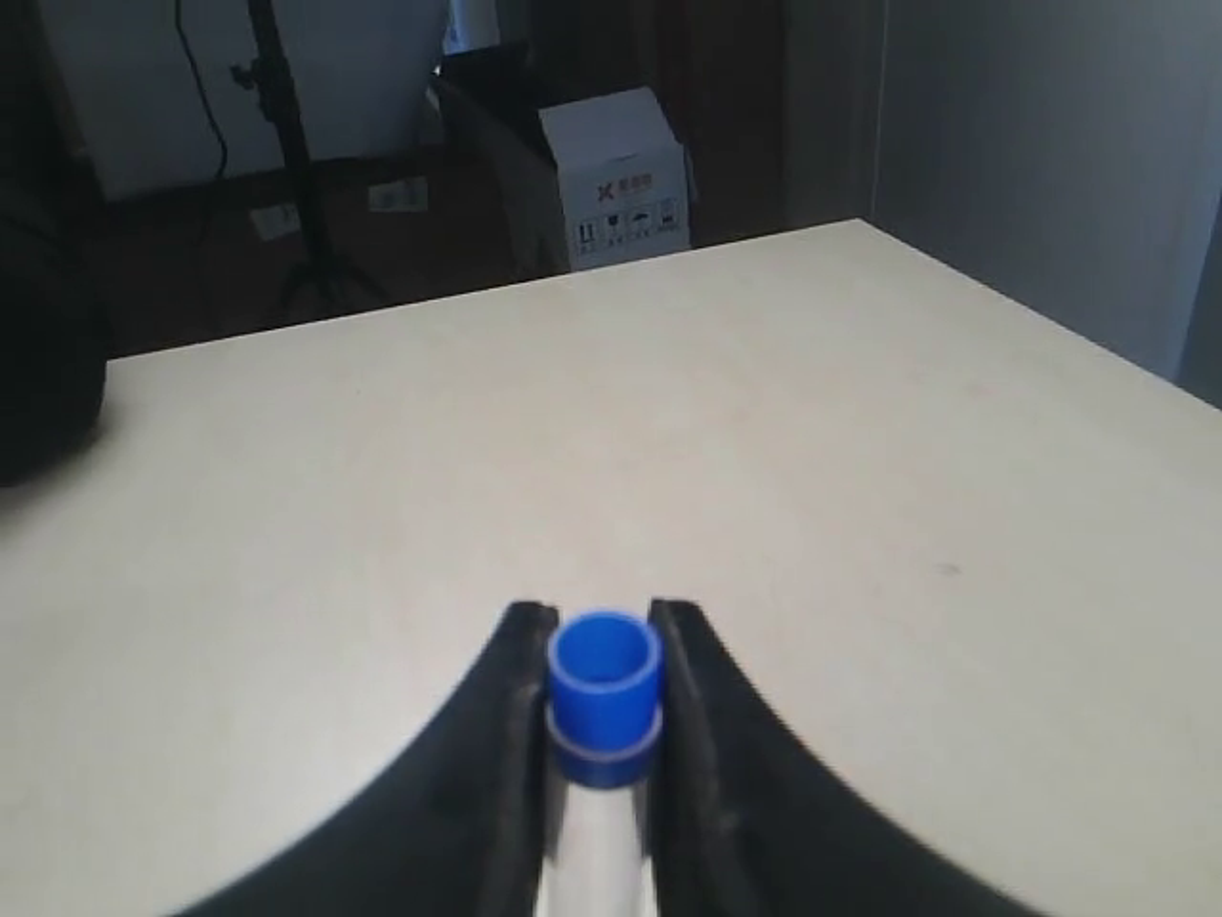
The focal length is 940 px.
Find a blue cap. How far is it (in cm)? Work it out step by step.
Position in the image: (604, 658)
Opposite edges: (605, 612), (605, 782)
Span in pixels = 782 - 612 = 170 px
Physical span: about 1.7 cm
Distance = focal length * physical span / span in pixels = 940 * 1.7 / 170 = 9.4 cm
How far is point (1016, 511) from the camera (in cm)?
42.4
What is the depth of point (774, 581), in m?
0.39
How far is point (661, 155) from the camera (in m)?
1.48
